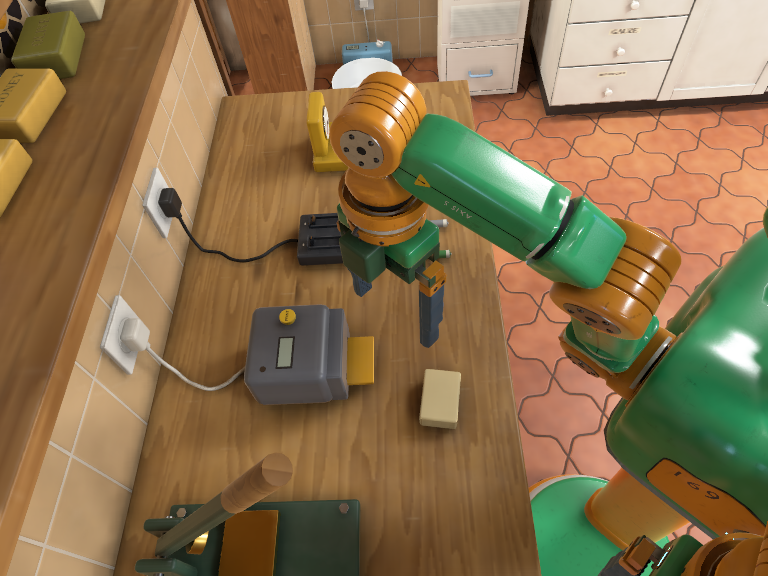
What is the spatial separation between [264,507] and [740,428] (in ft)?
1.873

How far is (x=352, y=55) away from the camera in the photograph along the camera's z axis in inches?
98.25

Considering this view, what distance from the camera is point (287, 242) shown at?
1.044 metres

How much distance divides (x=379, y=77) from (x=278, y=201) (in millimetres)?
764

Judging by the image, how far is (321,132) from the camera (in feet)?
3.543

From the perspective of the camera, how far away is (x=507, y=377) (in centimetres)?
87.1

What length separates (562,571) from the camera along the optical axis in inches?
50.73

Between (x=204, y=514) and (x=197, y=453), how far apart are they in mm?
309

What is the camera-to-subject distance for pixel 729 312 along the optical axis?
563 millimetres

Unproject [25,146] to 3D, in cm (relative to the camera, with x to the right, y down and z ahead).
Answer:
(-34.0, -13.4, 54.4)

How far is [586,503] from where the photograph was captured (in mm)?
1352

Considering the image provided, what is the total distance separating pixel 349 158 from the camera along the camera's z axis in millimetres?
383

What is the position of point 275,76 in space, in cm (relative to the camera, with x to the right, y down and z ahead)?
(-44.2, -86.1, 233.0)

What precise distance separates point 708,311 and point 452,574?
443 mm

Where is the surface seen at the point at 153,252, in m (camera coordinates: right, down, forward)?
(-0.372, -0.057, 0.925)

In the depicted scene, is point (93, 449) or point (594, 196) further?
point (594, 196)

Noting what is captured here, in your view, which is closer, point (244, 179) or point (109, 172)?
point (109, 172)

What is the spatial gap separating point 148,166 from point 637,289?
0.794 meters

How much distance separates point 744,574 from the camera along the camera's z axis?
11.53 inches

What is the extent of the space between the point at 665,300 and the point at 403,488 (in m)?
1.437

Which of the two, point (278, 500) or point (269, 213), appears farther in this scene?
point (269, 213)

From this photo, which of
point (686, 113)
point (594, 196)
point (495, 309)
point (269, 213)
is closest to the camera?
point (495, 309)

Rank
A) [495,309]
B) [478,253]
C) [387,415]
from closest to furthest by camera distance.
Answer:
[387,415] < [495,309] < [478,253]
